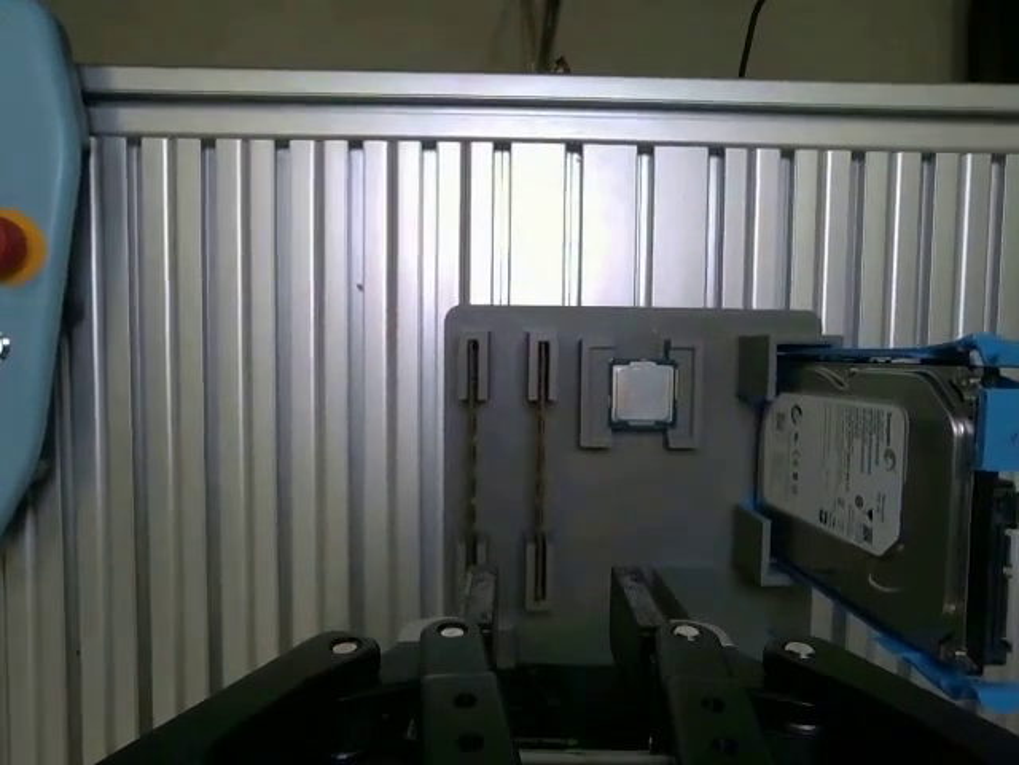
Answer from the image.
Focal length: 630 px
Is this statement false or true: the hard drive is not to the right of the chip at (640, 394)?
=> false
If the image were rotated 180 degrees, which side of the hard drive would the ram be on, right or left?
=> right
